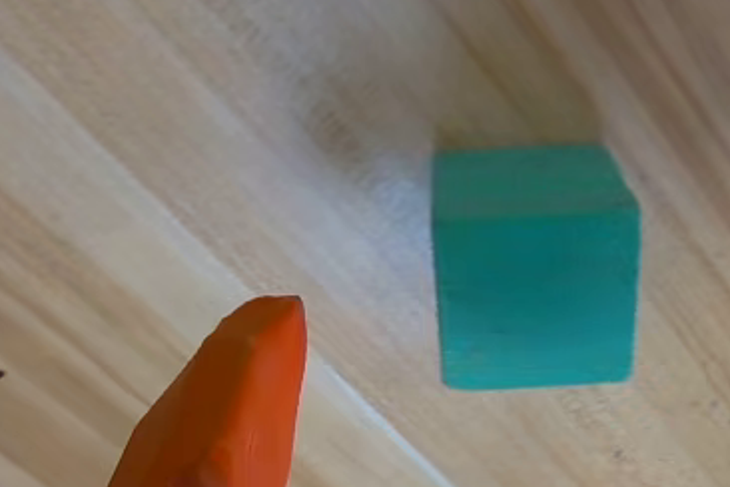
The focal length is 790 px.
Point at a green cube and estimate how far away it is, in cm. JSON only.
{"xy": [537, 268], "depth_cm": 15.2}
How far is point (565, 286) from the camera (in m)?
0.15
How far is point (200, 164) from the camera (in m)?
0.18
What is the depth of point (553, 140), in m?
0.18
